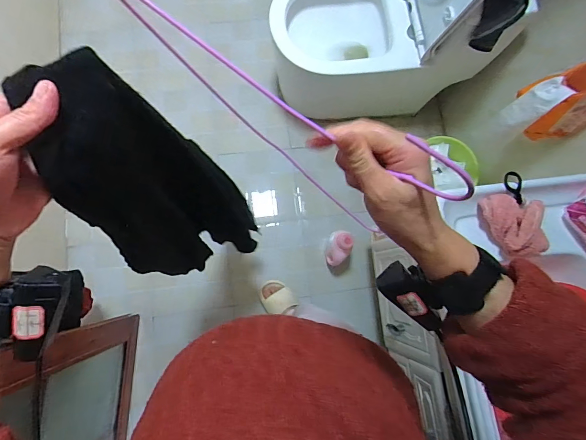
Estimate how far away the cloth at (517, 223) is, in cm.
71.1
